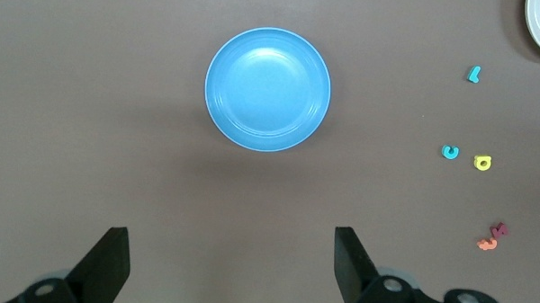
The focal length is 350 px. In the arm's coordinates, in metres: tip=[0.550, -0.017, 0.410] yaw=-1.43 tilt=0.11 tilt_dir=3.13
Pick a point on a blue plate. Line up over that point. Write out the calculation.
Blue plate: at (266, 89)
Where the gripper would land: (252, 91)
Gap right in the image ≈ 0.024 m
Gap up in the image ≈ 0.003 m
Image right, in the arm's axes = (cos(yaw), sin(yaw)) = (cos(-1.43), sin(-1.43)) = (0.140, -0.990)
Image up, in the arm's axes = (-sin(yaw), cos(yaw)) = (0.990, 0.140)
Move = gap right × image right + gap up × image up = 0.024 × (0.140, -0.990) + 0.003 × (0.990, 0.140) = (0.006, -0.023) m
New position = tip + move = (0.550, -0.017) + (0.006, -0.023) = (0.556, -0.040) m
Length of the move = √(0.006² + (-0.023)²) = 0.024 m
Lined up before the move (within 0.02 m)? 0.024 ≥ 0.02, so no
